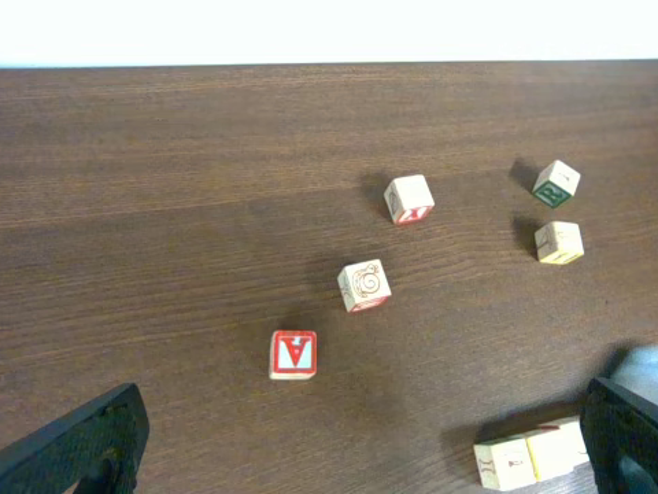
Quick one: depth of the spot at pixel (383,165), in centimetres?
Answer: The depth of the spot at pixel (383,165) is 43.0 centimetres.
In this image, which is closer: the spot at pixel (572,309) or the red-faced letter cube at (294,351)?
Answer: Comparing how far the spot at pixel (572,309) and the red-faced letter cube at (294,351) are from the camera, the nearer is the red-faced letter cube at (294,351).
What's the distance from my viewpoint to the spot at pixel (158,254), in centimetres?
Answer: The camera sees the spot at pixel (158,254) at a depth of 35.7 centimetres.
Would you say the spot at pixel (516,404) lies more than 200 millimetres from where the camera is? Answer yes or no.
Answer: Yes
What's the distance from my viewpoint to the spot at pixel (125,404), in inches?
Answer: From the lens, the spot at pixel (125,404) is about 3.6 inches away.
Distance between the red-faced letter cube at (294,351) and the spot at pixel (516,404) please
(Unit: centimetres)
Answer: The straight-line distance between the red-faced letter cube at (294,351) and the spot at pixel (516,404) is 19.6 centimetres.
